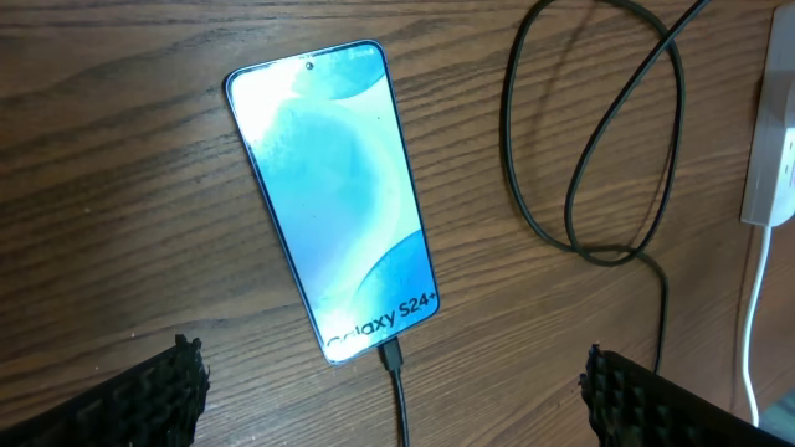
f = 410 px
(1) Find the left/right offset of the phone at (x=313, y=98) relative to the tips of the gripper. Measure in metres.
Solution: 0.038 to the left
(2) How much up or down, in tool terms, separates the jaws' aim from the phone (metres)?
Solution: 0.043 up
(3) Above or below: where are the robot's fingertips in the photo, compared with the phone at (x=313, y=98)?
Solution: below
